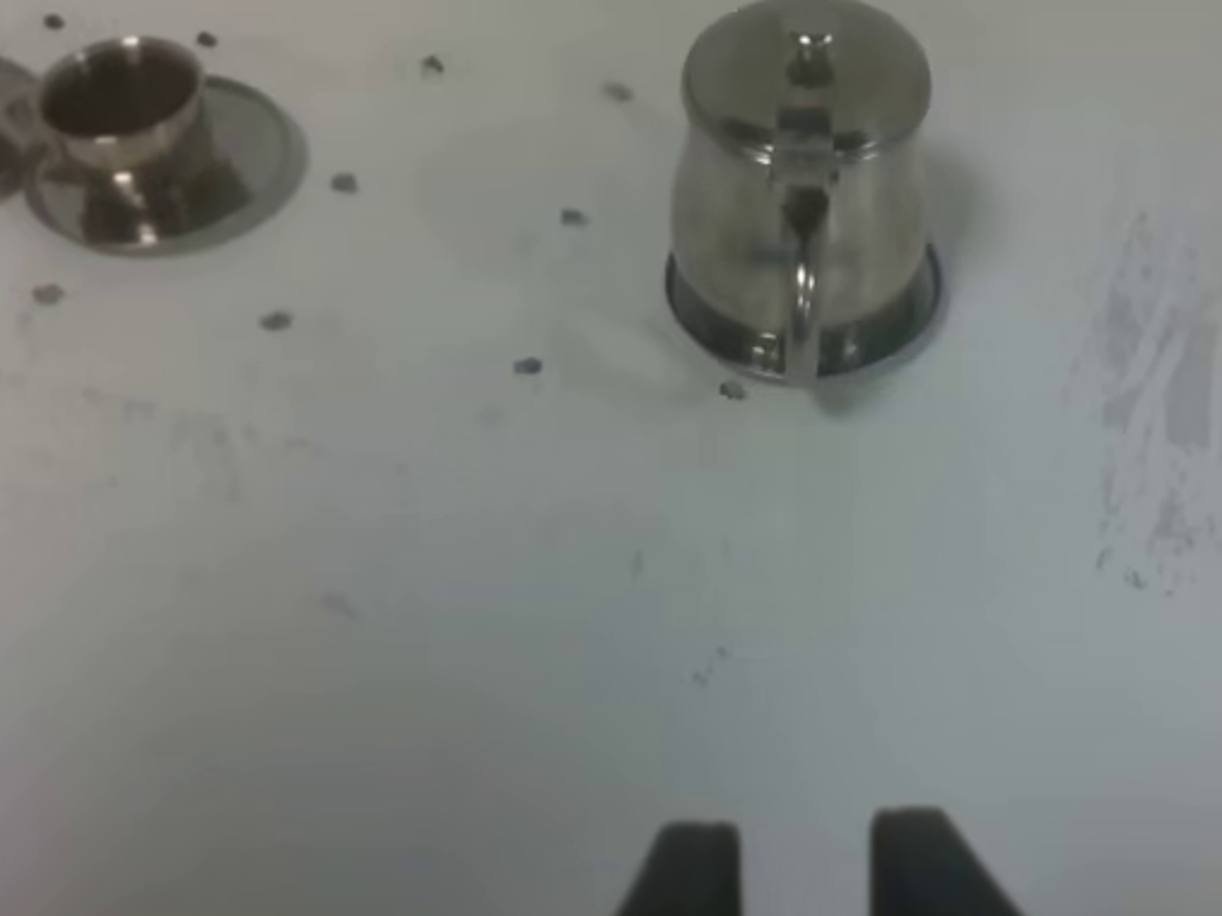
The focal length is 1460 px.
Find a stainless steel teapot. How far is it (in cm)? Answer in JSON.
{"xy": [803, 271], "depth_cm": 44.8}
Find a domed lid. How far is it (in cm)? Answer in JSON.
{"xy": [811, 63], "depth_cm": 42.8}
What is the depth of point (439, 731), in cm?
40.7
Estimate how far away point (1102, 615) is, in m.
0.43
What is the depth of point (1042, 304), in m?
0.50
